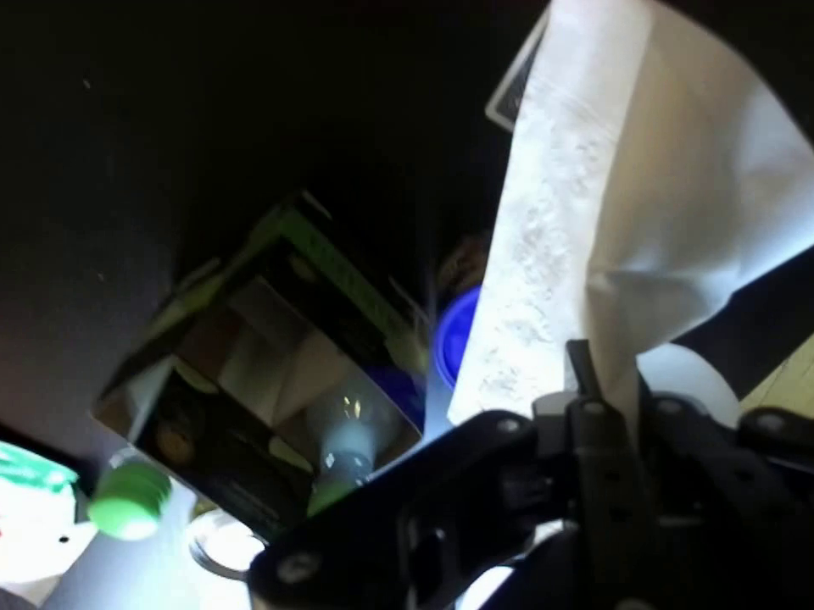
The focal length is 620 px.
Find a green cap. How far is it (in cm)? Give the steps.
Pixel: (134, 488)
Edges: (97, 488), (161, 512)
Apparent span = √((161 − 97)² + (512 − 488)²) = 68 px
Actual span ≈ 2.6 cm
Distance = focal length × actual span ÷ apparent span = 620 × 2.6 ÷ 68 = 23.7 cm
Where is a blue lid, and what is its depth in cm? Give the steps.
Pixel: (454, 324)
Edges: (441, 376), (463, 294)
Apparent span = √((463 − 441)² + (376 − 294)²) = 85 px
Actual span ≈ 4.8 cm
Distance = focal length × actual span ÷ apparent span = 620 × 4.8 ÷ 85 = 35.0 cm
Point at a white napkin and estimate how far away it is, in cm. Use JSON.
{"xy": [670, 191], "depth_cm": 14.8}
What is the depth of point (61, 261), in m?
0.360
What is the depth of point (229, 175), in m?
0.340
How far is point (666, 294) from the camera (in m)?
0.154
